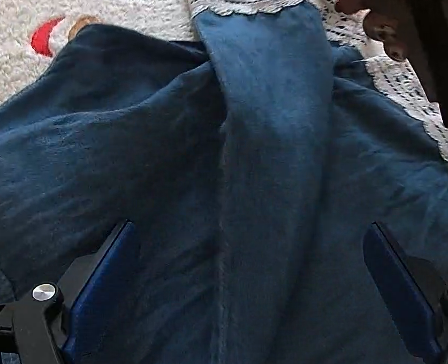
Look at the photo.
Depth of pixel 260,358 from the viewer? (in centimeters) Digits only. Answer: 12
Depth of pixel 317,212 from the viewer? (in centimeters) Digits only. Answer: 15
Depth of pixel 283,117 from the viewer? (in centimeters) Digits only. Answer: 16
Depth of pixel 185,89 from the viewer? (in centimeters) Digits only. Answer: 15
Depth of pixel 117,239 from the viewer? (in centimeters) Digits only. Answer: 10
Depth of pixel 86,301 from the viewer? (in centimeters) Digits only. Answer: 8
